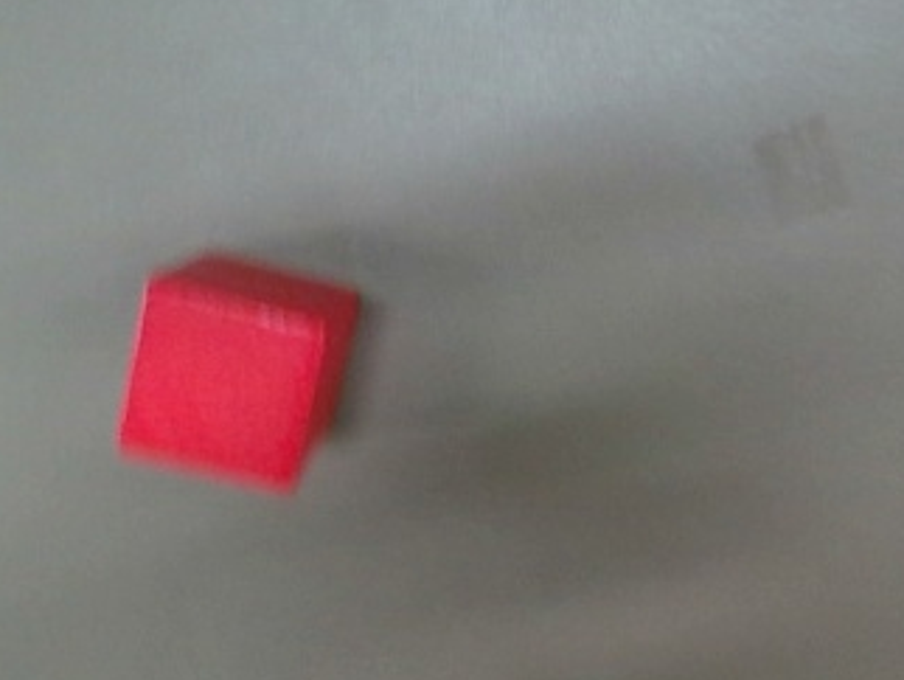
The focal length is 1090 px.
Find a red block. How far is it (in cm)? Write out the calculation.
Location: (242, 344)
Opposite edges: (210, 471), (262, 264)
Size in pixels = sqrt((262 - 210)^2 + (471 - 264)^2) = 213 px
Physical size: about 6.2 cm
Depth = focal length * physical size / size in pixels = 1090 * 6.2 / 213 = 31.7 cm
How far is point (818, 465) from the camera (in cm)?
35.1
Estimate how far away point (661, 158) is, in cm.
32.6
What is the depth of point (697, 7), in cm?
31.5
